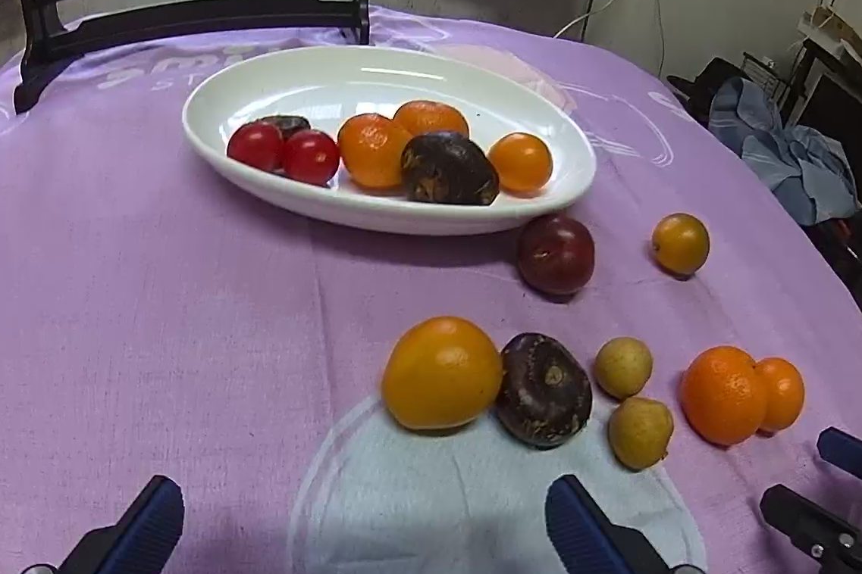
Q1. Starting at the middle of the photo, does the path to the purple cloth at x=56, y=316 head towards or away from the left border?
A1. Towards

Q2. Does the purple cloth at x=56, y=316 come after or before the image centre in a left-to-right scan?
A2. Before

